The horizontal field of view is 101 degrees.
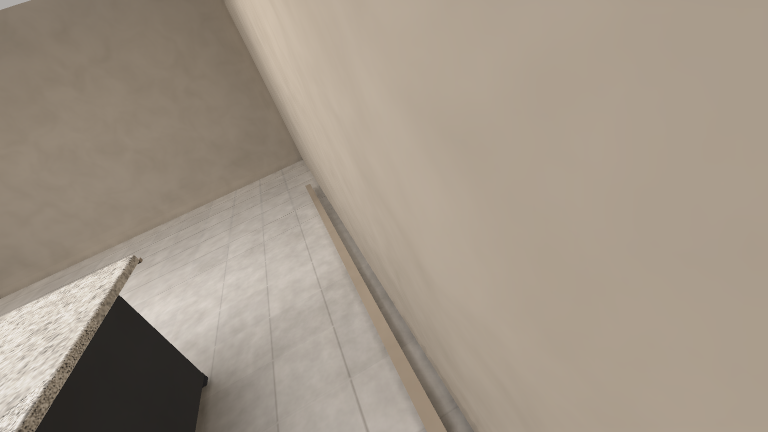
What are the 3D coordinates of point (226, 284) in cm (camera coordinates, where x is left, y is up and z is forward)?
(146.7, -63.8, 295.4)

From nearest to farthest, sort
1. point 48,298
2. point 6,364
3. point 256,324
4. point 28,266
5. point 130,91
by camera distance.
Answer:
point 6,364, point 48,298, point 256,324, point 130,91, point 28,266

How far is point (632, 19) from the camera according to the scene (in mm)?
126

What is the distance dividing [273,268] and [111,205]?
3.804 metres

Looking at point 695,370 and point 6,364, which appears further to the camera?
point 6,364

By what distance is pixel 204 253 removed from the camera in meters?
3.704

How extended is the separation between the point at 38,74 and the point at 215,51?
6.999ft

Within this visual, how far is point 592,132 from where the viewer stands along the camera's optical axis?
16.6 centimetres

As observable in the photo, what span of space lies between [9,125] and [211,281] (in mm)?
3845

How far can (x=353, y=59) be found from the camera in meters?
0.466

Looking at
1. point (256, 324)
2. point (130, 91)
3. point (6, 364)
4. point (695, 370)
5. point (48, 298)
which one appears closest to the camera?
point (695, 370)

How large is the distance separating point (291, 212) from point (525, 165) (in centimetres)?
382.9

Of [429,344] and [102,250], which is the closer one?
[429,344]

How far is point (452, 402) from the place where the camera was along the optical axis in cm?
143.4

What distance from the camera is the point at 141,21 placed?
423.1 centimetres

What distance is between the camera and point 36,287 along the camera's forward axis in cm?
470.5

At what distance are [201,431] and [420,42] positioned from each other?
2.235 meters

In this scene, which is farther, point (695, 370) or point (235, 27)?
point (235, 27)

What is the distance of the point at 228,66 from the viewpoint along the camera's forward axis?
476.0 cm

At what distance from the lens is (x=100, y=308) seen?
132.2 centimetres

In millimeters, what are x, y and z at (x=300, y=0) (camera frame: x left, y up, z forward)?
(154, 396, 583)

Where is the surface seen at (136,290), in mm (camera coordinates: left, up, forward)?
(2722, -819, 3488)

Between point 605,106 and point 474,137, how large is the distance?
122 millimetres
